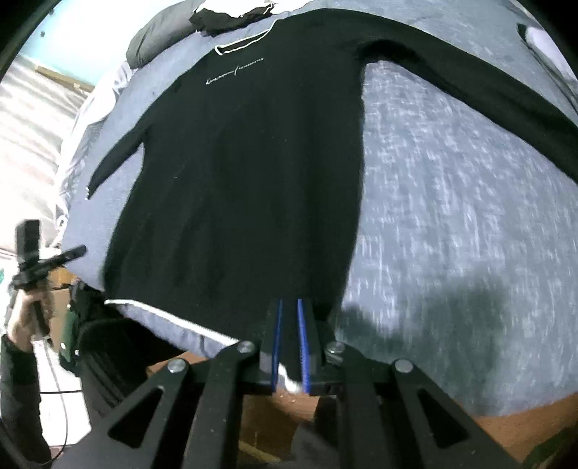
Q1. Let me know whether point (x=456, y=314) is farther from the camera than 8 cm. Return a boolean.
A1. True

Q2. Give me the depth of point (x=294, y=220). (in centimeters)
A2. 20.3

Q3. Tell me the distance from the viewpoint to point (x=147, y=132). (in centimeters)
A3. 39.3

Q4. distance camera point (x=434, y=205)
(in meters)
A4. 0.159

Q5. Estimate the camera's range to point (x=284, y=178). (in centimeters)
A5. 22.1

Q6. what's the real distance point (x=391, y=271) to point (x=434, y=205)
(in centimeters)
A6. 6.9

